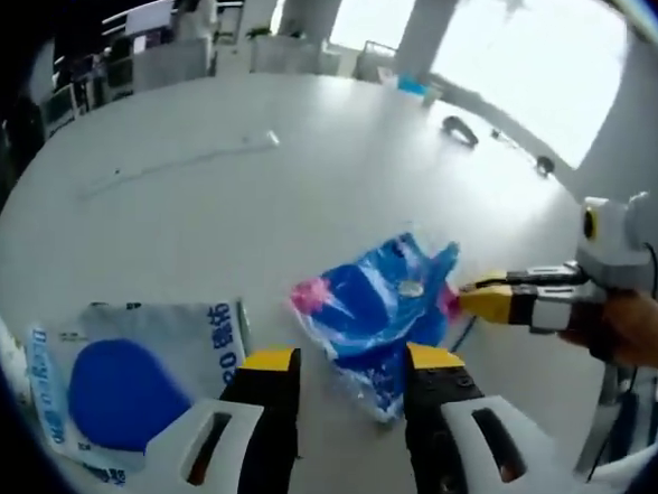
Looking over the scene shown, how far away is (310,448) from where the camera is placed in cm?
10.0

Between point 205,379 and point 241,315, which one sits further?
point 241,315

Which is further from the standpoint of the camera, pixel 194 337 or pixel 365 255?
pixel 365 255

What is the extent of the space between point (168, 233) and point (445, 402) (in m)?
0.22

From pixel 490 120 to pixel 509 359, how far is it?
2.28m

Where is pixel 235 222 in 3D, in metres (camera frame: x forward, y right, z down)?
(0.199, -0.083, -0.022)

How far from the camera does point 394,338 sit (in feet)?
0.44

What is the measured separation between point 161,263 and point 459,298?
24.7 cm

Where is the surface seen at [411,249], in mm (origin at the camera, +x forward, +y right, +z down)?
(198, 71, 2)

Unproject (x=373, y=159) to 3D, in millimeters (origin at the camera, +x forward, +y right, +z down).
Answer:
(326, 63, -127)

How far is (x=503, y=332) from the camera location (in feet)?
0.57

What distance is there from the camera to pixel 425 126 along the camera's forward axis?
0.54 m

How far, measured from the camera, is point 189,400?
0.10 metres

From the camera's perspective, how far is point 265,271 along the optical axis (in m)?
0.17

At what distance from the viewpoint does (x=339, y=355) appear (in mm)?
115

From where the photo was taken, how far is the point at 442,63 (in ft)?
5.59

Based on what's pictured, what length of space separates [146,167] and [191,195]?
0.11m

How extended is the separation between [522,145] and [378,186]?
2.10 meters

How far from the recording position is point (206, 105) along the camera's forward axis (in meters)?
0.38

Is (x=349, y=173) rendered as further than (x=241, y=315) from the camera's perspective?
Yes

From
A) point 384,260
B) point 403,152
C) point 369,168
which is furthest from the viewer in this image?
point 403,152

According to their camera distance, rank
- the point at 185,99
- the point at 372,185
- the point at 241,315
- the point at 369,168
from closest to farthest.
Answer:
1. the point at 241,315
2. the point at 372,185
3. the point at 369,168
4. the point at 185,99

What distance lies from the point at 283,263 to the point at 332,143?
227 millimetres
